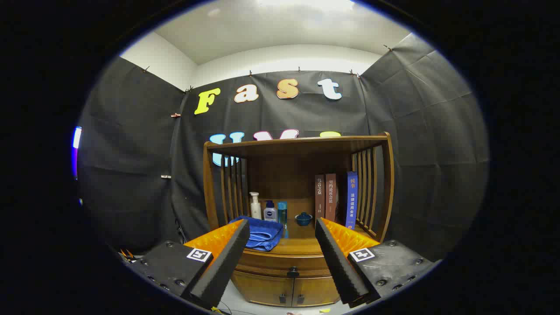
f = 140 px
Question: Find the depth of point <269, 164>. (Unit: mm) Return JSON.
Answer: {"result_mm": 759}

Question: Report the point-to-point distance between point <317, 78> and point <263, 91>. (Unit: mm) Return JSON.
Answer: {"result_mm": 497}

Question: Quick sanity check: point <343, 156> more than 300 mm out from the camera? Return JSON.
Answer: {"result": true}

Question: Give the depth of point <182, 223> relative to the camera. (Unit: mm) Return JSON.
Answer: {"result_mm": 1064}

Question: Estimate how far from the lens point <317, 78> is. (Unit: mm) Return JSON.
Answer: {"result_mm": 1035}

